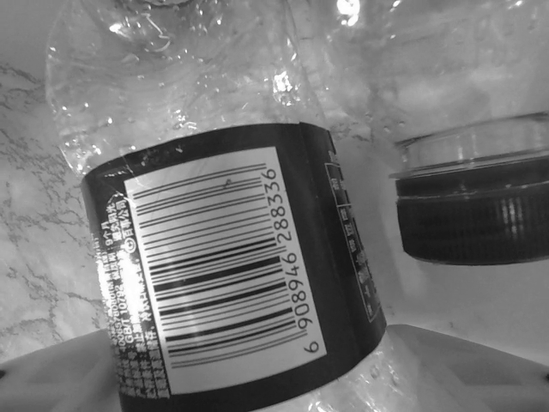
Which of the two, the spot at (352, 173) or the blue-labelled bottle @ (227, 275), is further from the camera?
spot at (352, 173)
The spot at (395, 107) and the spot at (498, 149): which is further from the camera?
spot at (395, 107)
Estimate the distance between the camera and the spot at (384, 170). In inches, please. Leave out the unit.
3.9
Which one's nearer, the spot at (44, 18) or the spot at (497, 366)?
spot at (497, 366)
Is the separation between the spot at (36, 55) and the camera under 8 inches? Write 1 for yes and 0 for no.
1
